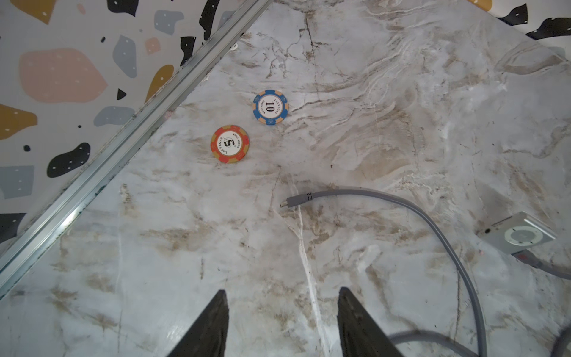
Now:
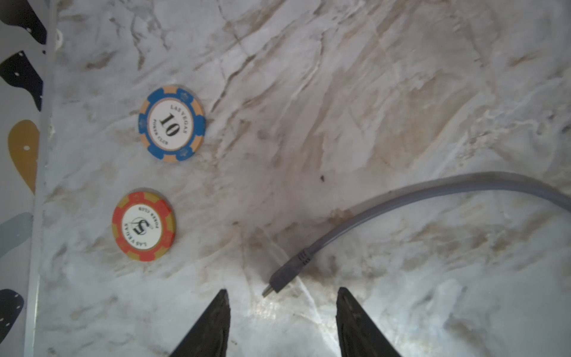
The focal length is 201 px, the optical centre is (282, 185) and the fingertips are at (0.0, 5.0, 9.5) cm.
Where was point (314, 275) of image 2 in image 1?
[308, 211]
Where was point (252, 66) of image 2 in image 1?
[318, 104]
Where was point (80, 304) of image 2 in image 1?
[163, 167]
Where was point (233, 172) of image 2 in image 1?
[289, 142]
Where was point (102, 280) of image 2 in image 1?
[186, 160]
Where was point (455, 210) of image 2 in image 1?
[387, 210]
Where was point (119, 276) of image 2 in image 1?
[199, 162]
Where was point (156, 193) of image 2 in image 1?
[245, 132]
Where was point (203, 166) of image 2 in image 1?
[276, 132]
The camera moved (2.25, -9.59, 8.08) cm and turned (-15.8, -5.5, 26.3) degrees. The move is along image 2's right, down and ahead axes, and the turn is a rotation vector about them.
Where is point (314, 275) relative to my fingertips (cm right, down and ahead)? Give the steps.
Same point in image 1: (308, 211)
Lens distortion: small
Without the rotation = (308, 211) rotated by (15.8, 5.5, -26.3) degrees = (324, 138)
Disparity in y = 138 - 275 = -137 px
Pixels from centre = 138 - 185 = -47 px
Depth = (focal length * move down - pixels from centre * move ahead) / disparity = (201 * (-9.59) - (-47) * 8.08) / (-137) = (-1927.59 - (-379.76)) / (-137) = -1547.83 / (-137) = 11.3 cm
Right of the camera: about 1.9 cm
Down from the camera: about 4.7 cm
From the fingertips = (right, down, depth) - fingertips = (1.9, 4.7, 11.3) - (0.0, 5.0, 9.5) = (1.9, -0.3, 1.8) cm
Between the fingers? no
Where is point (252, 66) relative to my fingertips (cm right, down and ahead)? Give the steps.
Same point in image 1: (318, 104)
Lens distortion: small
Without the rotation = (318, 104) rotated by (15.8, 5.5, -26.3) degrees = (284, 15)
Disparity in y = 15 - 66 = -51 px
Pixels from centre = 15 - 185 = -170 px
Depth = (focal length * move down - pixels from centre * move ahead) / disparity = (201 * (-9.59) - (-170) * 8.08) / (-51) = (-1927.59 - (-1373.6)) / (-51) = -553.99 / (-51) = 10.9 cm
Right of the camera: about -1.6 cm
Down from the camera: about -6.0 cm
From the fingertips = (right, down, depth) - fingertips = (-1.6, -6.0, 10.9) - (0.0, 5.0, 9.5) = (-1.6, -11.0, 1.4) cm
Between the fingers? no
